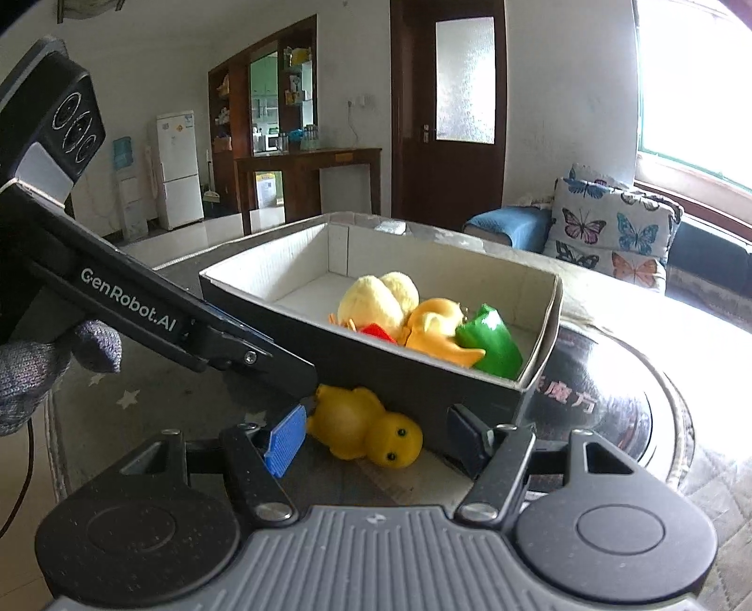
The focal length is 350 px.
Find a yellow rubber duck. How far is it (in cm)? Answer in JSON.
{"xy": [364, 428], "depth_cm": 19.5}
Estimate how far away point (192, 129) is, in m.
3.124
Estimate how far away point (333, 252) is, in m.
0.430
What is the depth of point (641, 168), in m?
1.629
